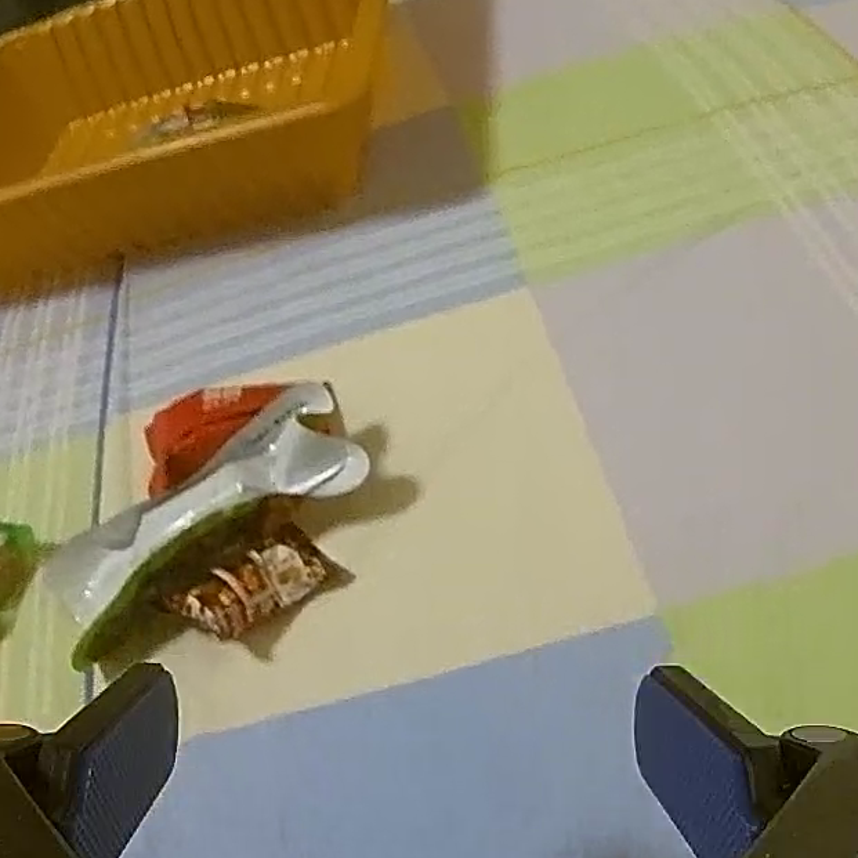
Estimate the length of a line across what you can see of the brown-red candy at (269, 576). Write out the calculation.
Physical size ≈ 4.6 cm
Edges: (188, 625), (318, 548)
Size in pixels = √((318 - 188)² + (625 - 548)²) = 151 px
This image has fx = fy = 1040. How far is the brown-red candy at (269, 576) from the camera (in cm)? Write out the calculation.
Distance from the camera = focal length · physical size / size in pixels = 1040 · 4.6 / 151 = 31.7 cm
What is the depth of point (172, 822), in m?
0.270
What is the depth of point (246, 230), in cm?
45.8
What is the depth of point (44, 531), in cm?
36.9
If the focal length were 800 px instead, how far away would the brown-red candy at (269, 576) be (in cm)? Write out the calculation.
Distance from the camera = focal length · physical size / size in pixels = 800 · 4.6 / 151 = 24.4 cm
